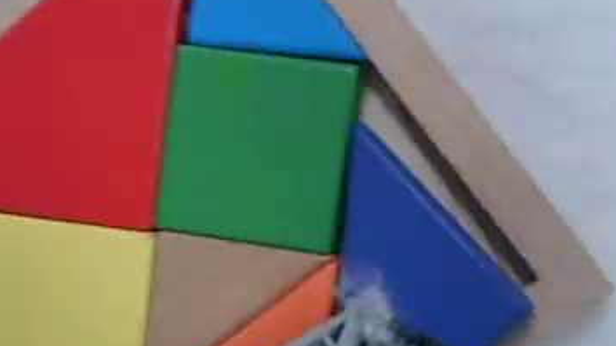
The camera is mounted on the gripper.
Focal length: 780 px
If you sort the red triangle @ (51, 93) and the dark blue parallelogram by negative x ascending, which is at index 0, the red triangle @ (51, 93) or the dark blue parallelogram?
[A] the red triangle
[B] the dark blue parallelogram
[B]
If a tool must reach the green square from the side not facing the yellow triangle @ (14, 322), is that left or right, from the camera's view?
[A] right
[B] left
[A]
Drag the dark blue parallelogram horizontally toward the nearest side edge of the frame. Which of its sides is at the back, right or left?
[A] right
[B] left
[B]
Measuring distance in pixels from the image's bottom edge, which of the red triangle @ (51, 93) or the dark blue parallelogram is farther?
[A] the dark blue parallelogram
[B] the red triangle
[B]
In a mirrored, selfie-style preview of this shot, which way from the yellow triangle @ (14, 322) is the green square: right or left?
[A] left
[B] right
[A]
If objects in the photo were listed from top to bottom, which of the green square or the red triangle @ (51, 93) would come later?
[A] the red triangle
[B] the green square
[B]
